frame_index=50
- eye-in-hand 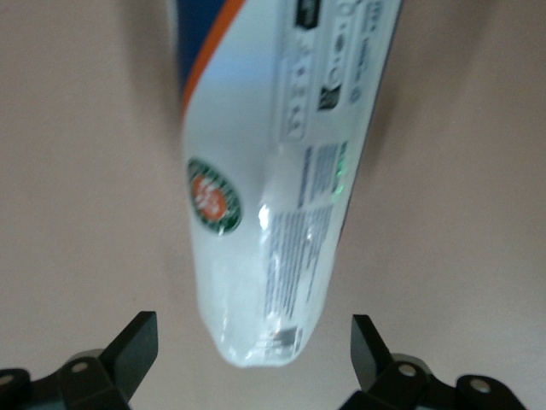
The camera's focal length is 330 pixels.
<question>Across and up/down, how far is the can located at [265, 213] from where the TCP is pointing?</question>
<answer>right by 7 millimetres / up by 65 millimetres</answer>
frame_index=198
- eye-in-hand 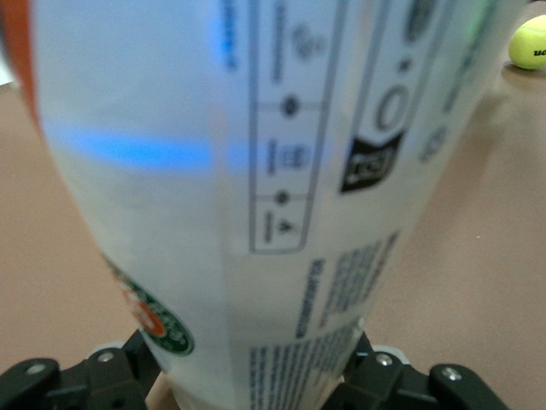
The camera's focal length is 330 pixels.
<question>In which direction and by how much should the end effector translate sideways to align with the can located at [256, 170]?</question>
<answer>right by 8 millimetres</answer>
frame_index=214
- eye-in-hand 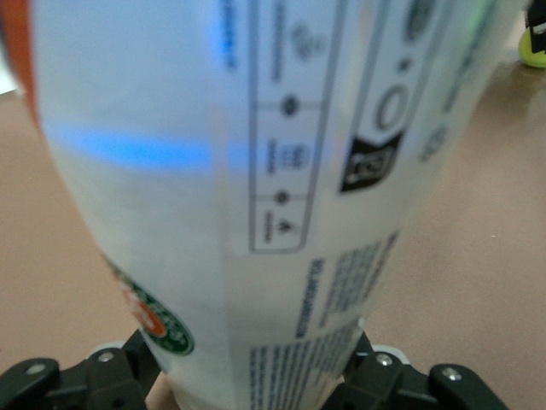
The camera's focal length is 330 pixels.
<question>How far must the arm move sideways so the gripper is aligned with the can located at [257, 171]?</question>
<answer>right by 8 millimetres</answer>
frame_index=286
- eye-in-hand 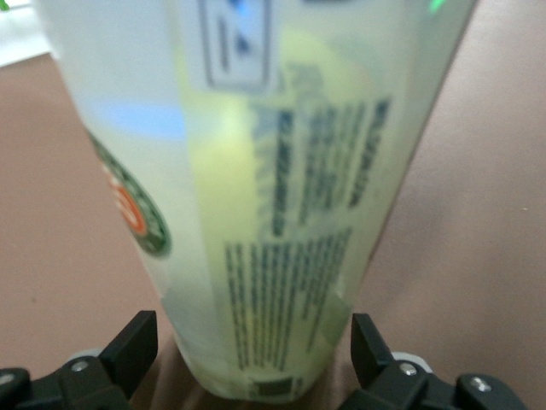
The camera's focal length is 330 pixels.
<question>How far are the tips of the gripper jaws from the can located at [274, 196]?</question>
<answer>about 121 millimetres</answer>
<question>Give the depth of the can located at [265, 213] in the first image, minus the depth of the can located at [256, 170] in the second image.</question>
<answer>64 millimetres</answer>
